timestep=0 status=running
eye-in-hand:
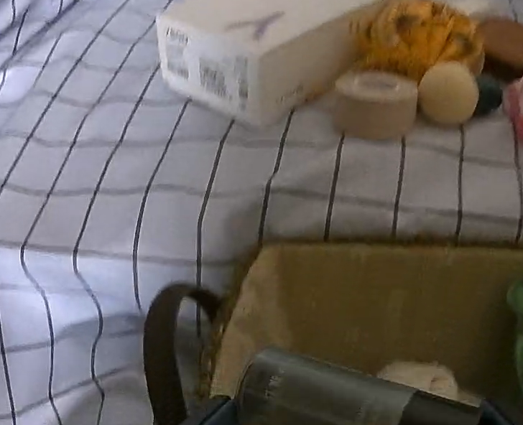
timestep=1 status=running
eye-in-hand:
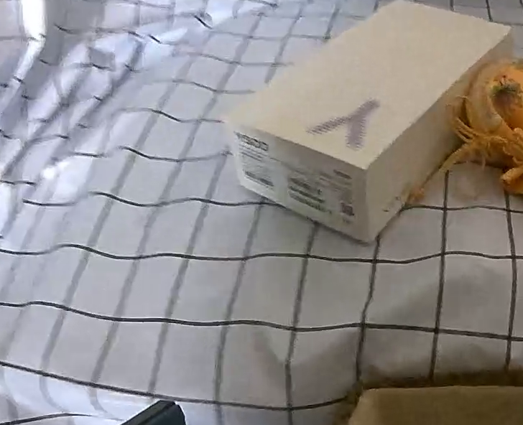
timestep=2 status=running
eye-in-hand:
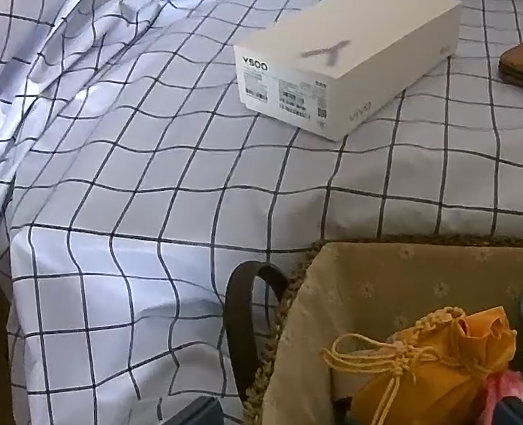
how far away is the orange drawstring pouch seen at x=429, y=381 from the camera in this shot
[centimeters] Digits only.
19.9
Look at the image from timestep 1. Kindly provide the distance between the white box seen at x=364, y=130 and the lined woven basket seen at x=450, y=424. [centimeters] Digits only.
14.5
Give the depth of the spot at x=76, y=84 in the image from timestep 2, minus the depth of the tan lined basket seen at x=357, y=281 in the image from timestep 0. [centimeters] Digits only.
18.1
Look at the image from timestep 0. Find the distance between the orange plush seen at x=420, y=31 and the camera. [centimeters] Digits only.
31.5
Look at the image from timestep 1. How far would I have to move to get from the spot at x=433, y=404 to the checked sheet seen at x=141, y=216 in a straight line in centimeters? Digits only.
19.9
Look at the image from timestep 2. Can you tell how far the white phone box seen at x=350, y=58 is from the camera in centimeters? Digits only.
33.9
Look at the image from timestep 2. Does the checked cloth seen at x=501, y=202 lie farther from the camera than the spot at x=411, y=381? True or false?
True
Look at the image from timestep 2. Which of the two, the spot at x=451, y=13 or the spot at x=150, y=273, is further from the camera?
spot at x=451, y=13
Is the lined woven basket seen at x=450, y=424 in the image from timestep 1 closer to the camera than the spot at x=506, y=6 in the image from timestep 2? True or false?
True
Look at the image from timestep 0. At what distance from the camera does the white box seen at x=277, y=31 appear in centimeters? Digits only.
29.6
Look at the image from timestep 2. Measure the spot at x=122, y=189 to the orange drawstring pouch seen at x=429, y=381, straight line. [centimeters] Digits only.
24.5
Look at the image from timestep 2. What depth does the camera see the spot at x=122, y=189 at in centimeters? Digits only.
36.2
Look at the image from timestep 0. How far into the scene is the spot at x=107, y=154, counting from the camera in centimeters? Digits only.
31.6
